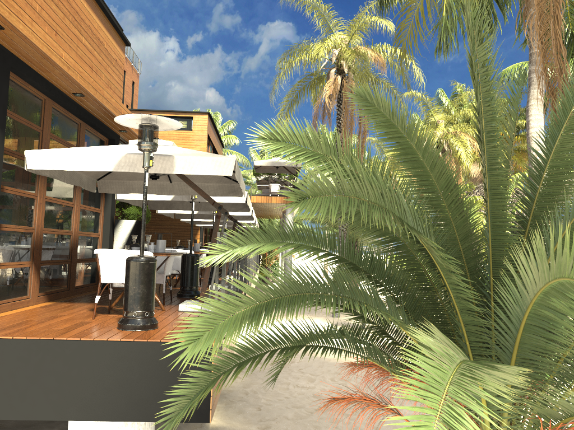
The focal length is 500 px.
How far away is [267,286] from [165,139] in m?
20.6

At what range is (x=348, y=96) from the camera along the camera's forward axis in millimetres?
5203

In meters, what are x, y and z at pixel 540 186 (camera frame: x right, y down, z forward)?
(2.00, -0.15, 3.92)

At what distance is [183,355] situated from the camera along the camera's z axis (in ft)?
9.85

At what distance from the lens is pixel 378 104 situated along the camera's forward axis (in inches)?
198

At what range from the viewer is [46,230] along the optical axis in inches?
275

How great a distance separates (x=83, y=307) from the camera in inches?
260

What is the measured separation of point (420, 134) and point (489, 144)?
126 centimetres

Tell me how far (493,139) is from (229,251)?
2.49 m

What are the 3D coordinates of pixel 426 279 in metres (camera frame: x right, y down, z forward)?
(1.32, 0.69, 4.69)

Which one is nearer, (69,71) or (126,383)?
(126,383)

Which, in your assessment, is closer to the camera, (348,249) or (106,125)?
(348,249)

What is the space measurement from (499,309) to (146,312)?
3.26 metres

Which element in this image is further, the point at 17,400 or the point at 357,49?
the point at 357,49

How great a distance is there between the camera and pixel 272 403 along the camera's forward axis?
8528 mm

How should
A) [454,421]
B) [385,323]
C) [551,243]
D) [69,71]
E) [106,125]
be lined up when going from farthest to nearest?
[106,125]
[69,71]
[385,323]
[551,243]
[454,421]

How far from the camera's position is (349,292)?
11.9ft

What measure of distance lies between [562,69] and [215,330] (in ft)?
15.2

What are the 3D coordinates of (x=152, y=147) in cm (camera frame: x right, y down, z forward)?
(-140, -60, 515)

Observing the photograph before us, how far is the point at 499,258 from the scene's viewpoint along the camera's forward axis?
12.5 ft

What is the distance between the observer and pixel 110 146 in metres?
6.26

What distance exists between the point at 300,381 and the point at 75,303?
504 centimetres

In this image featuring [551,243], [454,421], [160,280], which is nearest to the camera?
[454,421]
